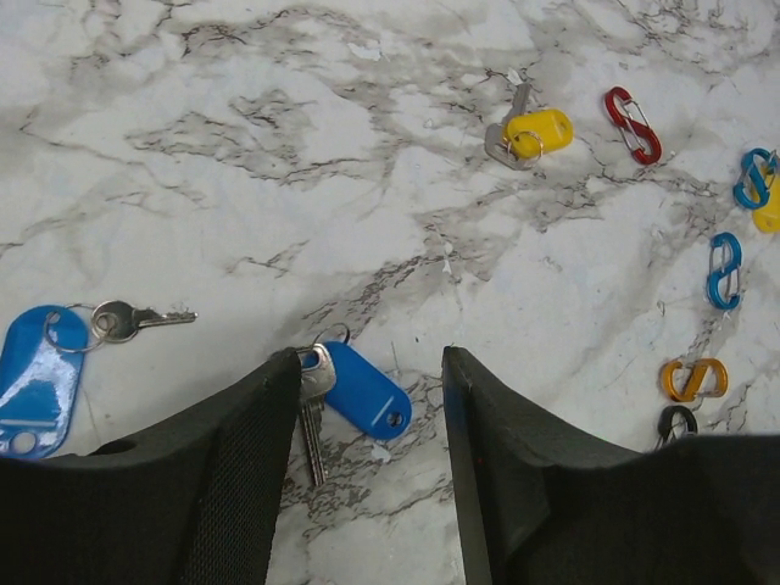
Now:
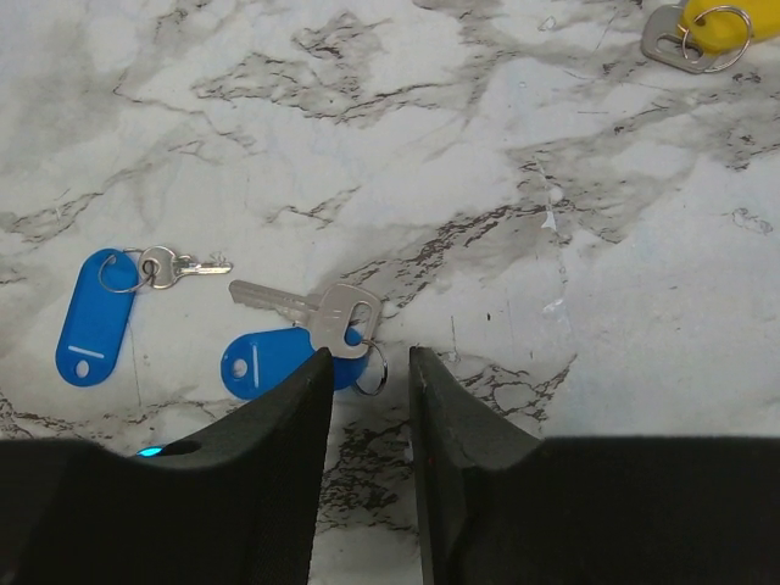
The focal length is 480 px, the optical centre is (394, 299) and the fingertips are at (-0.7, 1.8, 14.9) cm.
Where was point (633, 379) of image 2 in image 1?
[507, 371]
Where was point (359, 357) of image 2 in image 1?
[334, 383]
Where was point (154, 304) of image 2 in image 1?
[110, 360]
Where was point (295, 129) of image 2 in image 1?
[243, 188]
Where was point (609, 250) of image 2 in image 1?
[484, 286]
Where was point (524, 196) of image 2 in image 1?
[429, 249]
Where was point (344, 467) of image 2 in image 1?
[326, 477]
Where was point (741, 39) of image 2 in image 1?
[537, 152]
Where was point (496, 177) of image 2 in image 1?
[409, 234]
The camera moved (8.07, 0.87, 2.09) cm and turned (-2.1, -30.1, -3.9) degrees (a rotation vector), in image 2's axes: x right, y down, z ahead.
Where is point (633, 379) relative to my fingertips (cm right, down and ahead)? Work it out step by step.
In image 1: (507, 371)
Lens distortion: small
Corrected for the turn = (507, 371) rotated by (2.1, 30.1, 3.9) degrees = (837, 394)
Shift in x = 837 − 633 = 204 px
Pixels from centre = 837 − 394 = 443 px
Depth = (focal length × move right − pixels from centre × move ahead) / shift = (480 × 8.07 − 443 × 2.09) / 204 = (3873.6 − 925.87) / 204 = 2947.73 / 204 = 14.4 cm
Right of the camera = (x − centre x) × depth / focal length = (633 − 394) × 14.4 / 480 = 7.2 cm
Down from the camera = (y − centre y) × depth / focal length = (379 − 299) × 14.4 / 480 = 2.4 cm
Offset = (right, down, depth) − fingertips = (7.2, 2.4, 14.4) − (-0.7, 1.8, 14.9) = (7.9, 0.6, -0.5) cm
Would closing now pinch that exact spot? no
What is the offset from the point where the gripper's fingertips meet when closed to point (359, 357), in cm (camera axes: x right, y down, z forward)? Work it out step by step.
In image 1: (334, 383)
Lens distortion: small
Corrected for the turn = (334, 383) rotated by (2.1, 30.1, 3.9) degrees = (591, 375)
Shift in x = 591 − 359 = 232 px
Pixels from centre = 591 − 394 = 197 px
Depth = (focal length × move right − pixels from centre × move ahead) / shift = (480 × 8.07 − 197 × 2.09) / 232 = (3873.6 − 411.73) / 232 = 3461.87 / 232 = 14.9 cm
Right of the camera = (x − centre x) × depth / focal length = (359 − 394) × 14.9 / 480 = -1.1 cm
Down from the camera = (y − centre y) × depth / focal length = (357 − 299) × 14.9 / 480 = 1.8 cm
Offset = (right, down, depth) − fingertips = (-1.1, 1.8, 14.9) − (-0.7, 1.8, 14.9) = (-0.4, 0.0, 0.0) cm
Would closing now pinch that exact spot? yes
